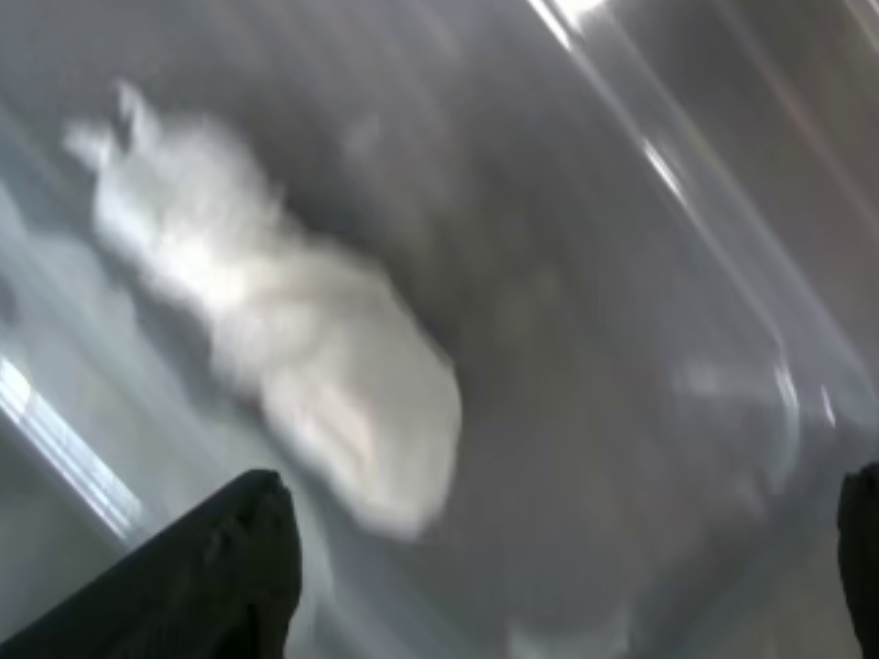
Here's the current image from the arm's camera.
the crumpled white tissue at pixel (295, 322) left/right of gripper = Left.
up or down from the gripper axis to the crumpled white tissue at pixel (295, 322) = Down.
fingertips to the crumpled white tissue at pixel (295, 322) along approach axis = 7.7 cm.
